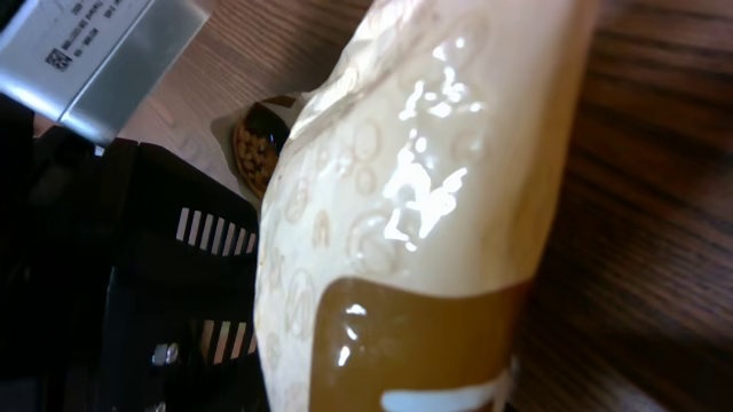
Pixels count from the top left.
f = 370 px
Operator: What is the depth value of the point at [702, 185]?
A. 0.153 m B. 0.071 m
Robot: B
Operator: What depth would a depth sensor at the camera report for the point at [29, 201]?
A. 0.088 m B. 0.414 m C. 0.191 m
Robot: A
Operator: What's the distance between the point at [29, 201] and the point at [629, 256]?
A. 0.067 m B. 0.046 m C. 0.140 m D. 0.097 m
Robot: C
